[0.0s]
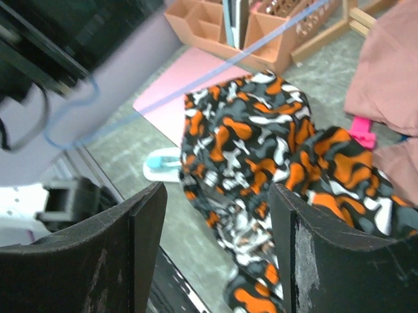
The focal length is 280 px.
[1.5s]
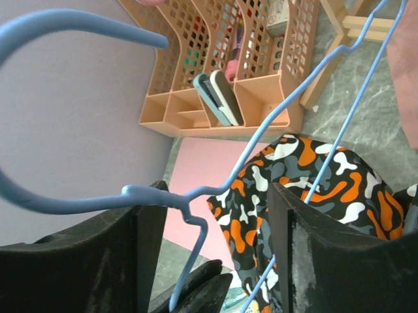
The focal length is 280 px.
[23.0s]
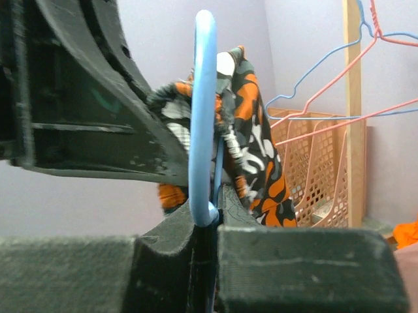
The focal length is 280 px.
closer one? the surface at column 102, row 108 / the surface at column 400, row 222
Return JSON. {"estimate": "surface at column 102, row 108"}
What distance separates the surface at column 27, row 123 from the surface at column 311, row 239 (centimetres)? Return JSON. {"estimate_cm": 14.2}
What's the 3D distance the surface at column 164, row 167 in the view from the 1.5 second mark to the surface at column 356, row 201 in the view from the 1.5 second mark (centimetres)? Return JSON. {"estimate_cm": 46.1}
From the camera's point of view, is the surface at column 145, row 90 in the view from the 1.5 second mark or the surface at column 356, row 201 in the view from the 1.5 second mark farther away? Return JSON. {"estimate": "surface at column 145, row 90 in the view from the 1.5 second mark"}
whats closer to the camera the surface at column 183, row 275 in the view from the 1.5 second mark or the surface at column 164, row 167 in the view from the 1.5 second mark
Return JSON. {"estimate": "surface at column 183, row 275 in the view from the 1.5 second mark"}
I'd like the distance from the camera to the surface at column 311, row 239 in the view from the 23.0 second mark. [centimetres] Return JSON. {"estimate_cm": 3.2}
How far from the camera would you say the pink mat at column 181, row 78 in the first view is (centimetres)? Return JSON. {"estimate_cm": 68.2}
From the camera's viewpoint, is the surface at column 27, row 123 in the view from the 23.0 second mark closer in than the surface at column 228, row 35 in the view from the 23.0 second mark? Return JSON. {"estimate": true}
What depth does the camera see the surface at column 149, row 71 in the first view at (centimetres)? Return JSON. {"estimate_cm": 74.6}
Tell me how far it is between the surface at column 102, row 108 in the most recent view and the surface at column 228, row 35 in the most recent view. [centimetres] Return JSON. {"estimate_cm": 71.4}
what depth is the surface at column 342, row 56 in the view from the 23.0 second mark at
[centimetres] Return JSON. {"estimate_cm": 65.9}
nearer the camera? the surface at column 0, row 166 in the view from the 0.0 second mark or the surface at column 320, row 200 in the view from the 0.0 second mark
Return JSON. {"estimate": "surface at column 320, row 200 in the view from the 0.0 second mark"}
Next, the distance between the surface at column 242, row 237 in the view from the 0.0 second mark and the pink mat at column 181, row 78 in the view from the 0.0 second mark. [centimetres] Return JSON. {"estimate_cm": 42.4}
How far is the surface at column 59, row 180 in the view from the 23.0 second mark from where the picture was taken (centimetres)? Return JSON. {"estimate_cm": 64.1}
